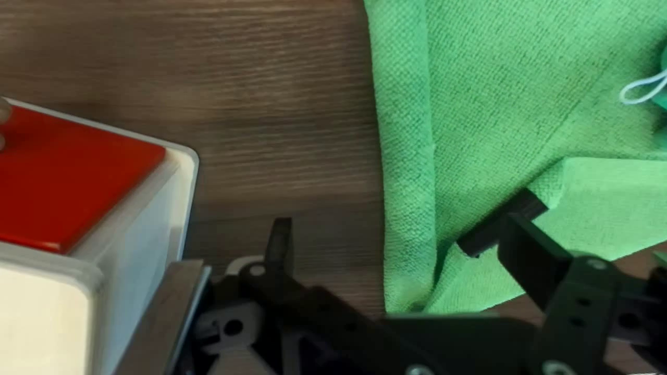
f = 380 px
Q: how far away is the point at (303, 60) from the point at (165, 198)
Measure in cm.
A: approx 10.0 centimeters
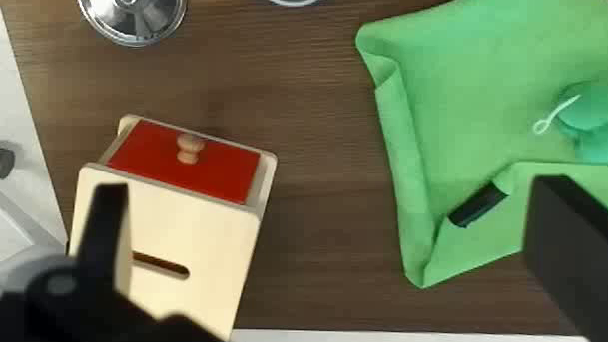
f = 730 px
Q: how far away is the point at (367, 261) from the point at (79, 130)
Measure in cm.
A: approx 30.6 centimeters
